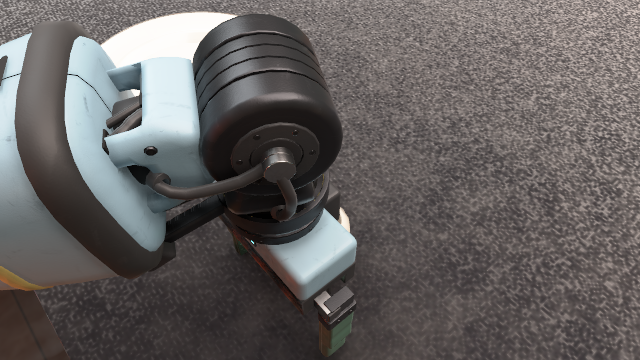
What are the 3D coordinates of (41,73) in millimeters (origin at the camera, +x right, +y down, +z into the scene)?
(-115, -44, 202)

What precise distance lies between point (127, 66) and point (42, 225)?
88mm

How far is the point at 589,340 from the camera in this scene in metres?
0.401

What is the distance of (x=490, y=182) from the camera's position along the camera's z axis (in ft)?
1.654

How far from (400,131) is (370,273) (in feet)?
0.603

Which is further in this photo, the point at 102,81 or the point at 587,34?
the point at 587,34

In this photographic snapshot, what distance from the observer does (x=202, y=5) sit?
706 millimetres

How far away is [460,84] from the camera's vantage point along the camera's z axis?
601 mm

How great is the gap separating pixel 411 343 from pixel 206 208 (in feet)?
0.702

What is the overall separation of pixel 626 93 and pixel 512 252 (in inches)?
11.61

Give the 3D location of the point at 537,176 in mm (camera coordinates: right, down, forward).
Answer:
(227, -4, 510)

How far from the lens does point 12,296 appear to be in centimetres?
123.5

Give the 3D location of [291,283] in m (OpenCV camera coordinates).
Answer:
(-0.017, 0.063, 0.298)

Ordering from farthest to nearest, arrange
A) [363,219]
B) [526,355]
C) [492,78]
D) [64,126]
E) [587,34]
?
[587,34] → [492,78] → [363,219] → [526,355] → [64,126]

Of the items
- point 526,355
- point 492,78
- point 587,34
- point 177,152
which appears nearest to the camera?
point 177,152

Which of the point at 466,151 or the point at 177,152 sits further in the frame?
the point at 466,151

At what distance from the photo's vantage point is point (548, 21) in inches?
27.05

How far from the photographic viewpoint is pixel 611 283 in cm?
43.3

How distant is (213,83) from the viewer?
8.83 inches

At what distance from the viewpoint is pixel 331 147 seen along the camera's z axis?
0.776ft

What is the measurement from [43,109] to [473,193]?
0.405m

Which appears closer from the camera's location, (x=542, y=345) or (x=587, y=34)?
(x=542, y=345)

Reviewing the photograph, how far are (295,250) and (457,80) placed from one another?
396 mm
